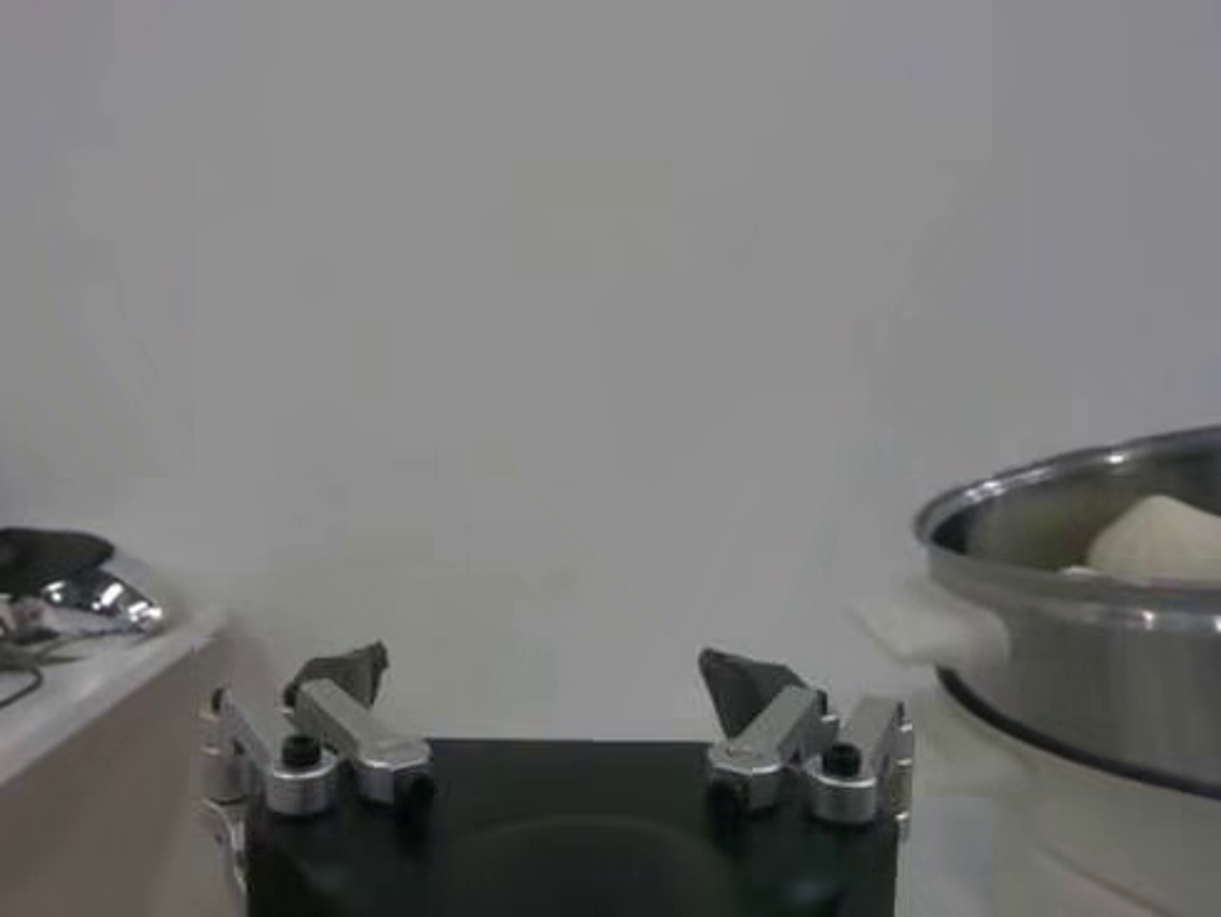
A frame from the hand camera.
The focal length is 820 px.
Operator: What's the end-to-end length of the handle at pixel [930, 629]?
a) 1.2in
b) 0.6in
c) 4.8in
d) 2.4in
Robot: d) 2.4in
